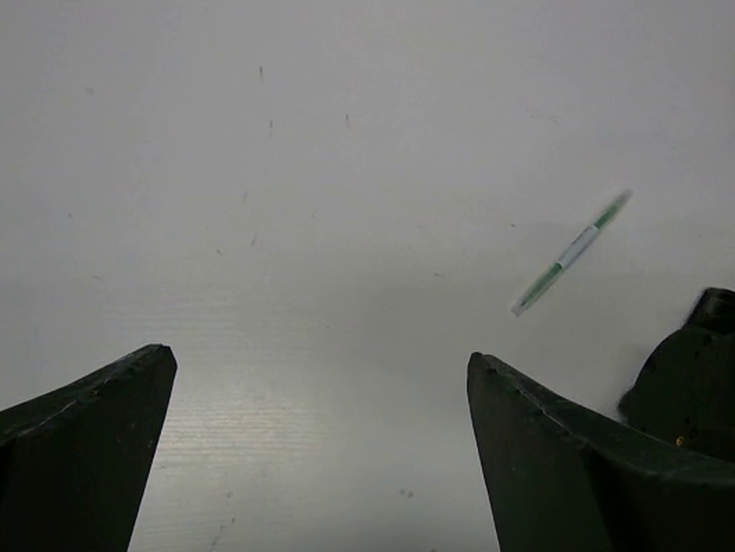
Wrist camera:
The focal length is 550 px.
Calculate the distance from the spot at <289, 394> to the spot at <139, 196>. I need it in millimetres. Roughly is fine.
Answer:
about 191 mm
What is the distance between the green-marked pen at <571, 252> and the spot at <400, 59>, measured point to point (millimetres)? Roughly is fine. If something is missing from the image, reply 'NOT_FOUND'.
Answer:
about 223 mm
